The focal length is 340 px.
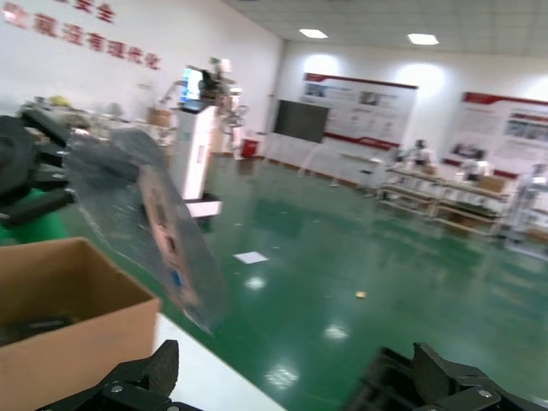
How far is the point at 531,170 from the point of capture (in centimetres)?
552.5

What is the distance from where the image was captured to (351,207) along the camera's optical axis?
18.317 feet

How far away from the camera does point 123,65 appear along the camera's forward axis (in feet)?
18.22

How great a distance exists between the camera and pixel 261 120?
797.3cm

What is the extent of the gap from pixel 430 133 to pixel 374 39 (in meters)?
2.15

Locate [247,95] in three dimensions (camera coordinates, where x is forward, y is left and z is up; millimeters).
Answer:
(7517, 646, 2519)

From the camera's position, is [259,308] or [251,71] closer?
[259,308]

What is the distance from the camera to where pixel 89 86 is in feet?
17.34

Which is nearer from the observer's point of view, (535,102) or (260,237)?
(260,237)

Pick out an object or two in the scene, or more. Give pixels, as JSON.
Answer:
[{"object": "packaging", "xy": [140, 200]}, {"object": "graphics card", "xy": [167, 236]}]

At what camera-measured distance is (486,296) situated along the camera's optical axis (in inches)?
123.89

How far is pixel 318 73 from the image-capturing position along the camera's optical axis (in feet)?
23.87

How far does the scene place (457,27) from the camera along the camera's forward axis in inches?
215.70

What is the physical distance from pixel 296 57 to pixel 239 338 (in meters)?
7.02

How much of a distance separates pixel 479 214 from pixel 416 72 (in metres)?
2.96

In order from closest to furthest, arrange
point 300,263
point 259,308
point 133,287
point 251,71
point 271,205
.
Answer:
point 133,287
point 259,308
point 300,263
point 271,205
point 251,71

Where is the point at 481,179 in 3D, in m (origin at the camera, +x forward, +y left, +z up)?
(5.582, -3.453, 0.476)

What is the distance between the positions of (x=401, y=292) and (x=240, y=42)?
243.62 inches
